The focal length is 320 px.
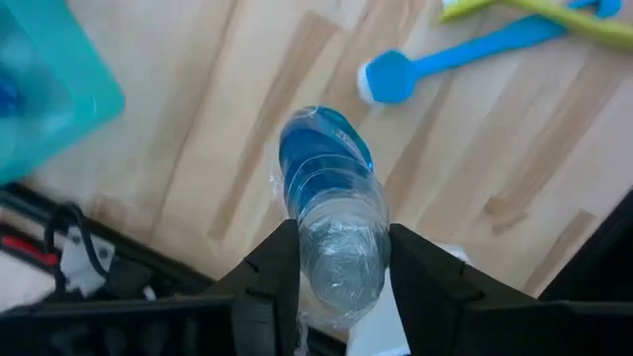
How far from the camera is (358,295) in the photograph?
0.322ft

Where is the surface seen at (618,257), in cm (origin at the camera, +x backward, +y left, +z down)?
(-32.4, -30.5, 8.0)

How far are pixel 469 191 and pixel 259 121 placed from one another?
0.215 m

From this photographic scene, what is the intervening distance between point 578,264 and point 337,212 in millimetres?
354

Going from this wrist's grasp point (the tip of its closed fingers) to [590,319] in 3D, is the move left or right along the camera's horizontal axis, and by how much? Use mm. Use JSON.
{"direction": "right", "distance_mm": 21}

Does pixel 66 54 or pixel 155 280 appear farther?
pixel 155 280

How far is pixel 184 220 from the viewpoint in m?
0.342

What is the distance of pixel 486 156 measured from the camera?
0.992ft

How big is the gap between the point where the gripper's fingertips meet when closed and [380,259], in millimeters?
15

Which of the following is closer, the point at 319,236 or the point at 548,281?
the point at 319,236

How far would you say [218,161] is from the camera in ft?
1.053

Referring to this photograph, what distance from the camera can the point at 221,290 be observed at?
6.1 centimetres

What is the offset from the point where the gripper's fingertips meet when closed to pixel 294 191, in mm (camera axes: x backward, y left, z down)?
(-18, 20, -14)

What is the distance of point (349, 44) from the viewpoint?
282mm

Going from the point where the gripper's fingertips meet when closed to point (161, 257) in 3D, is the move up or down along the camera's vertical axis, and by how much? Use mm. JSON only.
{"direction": "down", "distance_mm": 67}

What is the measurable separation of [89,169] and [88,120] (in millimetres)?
96

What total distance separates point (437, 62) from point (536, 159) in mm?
135

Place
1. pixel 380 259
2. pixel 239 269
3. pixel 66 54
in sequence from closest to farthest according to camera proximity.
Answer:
1. pixel 239 269
2. pixel 380 259
3. pixel 66 54

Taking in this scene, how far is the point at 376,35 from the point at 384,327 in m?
0.234

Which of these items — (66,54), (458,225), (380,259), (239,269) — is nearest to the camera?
(239,269)

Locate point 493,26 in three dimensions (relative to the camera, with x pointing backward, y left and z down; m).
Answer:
(-0.271, -0.148, -0.131)

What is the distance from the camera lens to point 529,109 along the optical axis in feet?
0.944

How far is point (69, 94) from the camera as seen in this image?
24.5 centimetres

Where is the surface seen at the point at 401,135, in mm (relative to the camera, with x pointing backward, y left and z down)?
(-302, -77, -41)

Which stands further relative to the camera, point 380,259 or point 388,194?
point 388,194

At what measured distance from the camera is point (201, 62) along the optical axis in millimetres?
294

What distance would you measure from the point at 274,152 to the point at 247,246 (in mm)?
110
